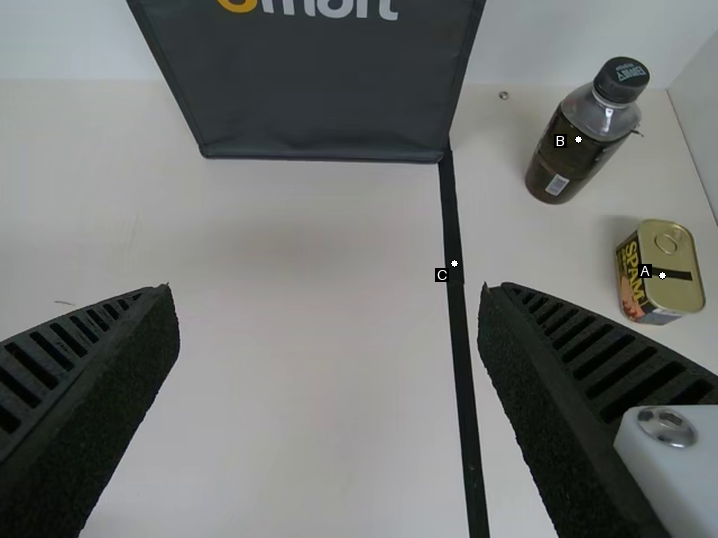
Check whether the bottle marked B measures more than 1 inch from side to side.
Yes.
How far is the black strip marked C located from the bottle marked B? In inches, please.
6.8 inches.
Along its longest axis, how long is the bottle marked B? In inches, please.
6.5 inches.
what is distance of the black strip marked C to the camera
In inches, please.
19.0 inches.
